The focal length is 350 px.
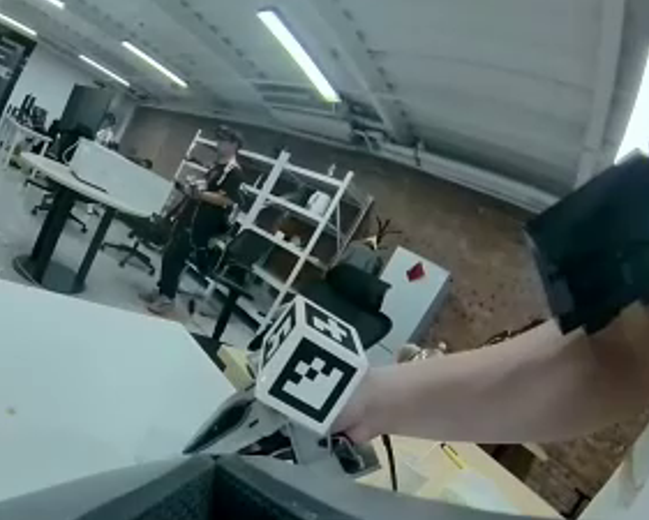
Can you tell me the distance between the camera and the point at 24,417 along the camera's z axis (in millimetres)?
205

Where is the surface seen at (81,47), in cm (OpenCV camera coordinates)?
(-348.4, -348.8, 412.2)

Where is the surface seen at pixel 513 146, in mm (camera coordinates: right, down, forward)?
(1815, -1050, 3288)

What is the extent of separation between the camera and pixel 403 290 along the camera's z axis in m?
3.21

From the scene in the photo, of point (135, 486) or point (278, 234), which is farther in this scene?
point (278, 234)

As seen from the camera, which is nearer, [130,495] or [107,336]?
[130,495]

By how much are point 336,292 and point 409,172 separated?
2.78 meters

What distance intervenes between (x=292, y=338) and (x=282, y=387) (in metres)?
0.04

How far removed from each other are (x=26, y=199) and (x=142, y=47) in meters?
2.85

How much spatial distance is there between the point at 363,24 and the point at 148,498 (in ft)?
10.82

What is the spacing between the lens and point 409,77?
3.13 metres

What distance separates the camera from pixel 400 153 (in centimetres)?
395.8

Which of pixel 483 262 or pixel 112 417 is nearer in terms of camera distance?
pixel 112 417

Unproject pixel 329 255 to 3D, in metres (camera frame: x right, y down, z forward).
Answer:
(0.055, -0.052, 3.978)

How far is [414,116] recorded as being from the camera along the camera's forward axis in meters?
3.76

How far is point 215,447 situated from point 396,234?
12.458 ft

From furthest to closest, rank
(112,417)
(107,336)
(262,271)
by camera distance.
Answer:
(262,271) > (107,336) > (112,417)

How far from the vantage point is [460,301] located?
3.47 metres

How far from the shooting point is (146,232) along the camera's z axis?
3.23m

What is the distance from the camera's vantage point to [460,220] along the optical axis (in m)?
3.72

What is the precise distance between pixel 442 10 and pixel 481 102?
0.98 meters

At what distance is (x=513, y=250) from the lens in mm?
3422

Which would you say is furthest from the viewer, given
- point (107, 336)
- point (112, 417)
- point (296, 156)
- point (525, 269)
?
point (296, 156)
